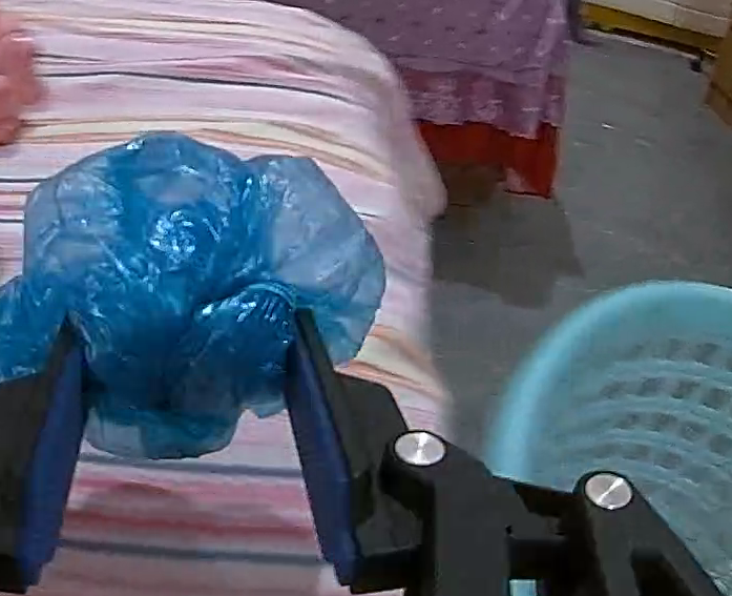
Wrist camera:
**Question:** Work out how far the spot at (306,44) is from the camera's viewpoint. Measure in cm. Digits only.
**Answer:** 39.5

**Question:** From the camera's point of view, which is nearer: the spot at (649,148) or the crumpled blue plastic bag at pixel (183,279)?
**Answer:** crumpled blue plastic bag at pixel (183,279)

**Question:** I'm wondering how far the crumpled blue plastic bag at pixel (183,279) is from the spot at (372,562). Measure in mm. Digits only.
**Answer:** 60

